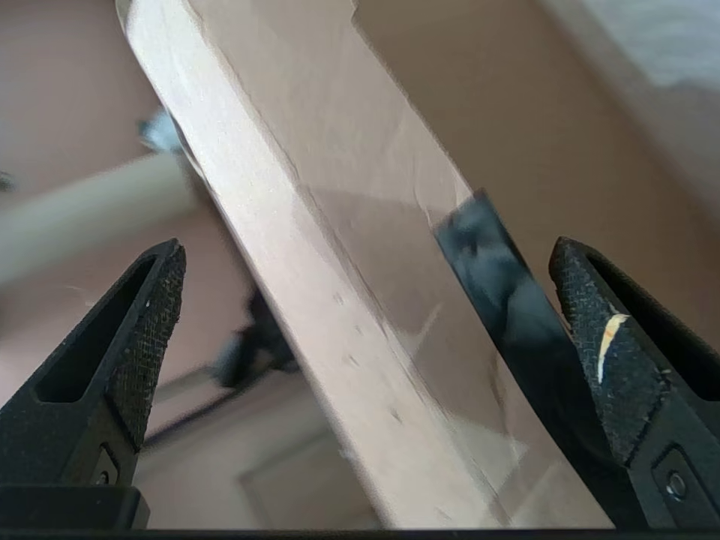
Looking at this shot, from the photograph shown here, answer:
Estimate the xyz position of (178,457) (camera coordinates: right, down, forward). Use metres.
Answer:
(-0.445, 0.459, 1.149)

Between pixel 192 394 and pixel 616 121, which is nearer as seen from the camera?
pixel 616 121

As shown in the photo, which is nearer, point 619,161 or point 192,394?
point 619,161

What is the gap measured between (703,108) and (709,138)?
0.045ft

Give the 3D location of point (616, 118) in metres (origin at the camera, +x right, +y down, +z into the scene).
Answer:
(0.124, -0.073, 0.241)

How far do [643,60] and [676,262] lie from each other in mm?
98

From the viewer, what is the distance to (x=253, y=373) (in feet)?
3.90

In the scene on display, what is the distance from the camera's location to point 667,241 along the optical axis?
220 mm

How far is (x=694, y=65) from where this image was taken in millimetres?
219

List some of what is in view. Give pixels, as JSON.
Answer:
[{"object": "dark tape strip", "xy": [505, 315]}]

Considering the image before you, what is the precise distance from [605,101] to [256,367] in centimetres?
107.9

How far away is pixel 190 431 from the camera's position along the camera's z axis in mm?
1169

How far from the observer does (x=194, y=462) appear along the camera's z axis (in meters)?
1.15

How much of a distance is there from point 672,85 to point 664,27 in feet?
0.08

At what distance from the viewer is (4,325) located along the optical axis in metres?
1.09

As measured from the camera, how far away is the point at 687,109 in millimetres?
228

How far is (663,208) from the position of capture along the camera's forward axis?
228mm
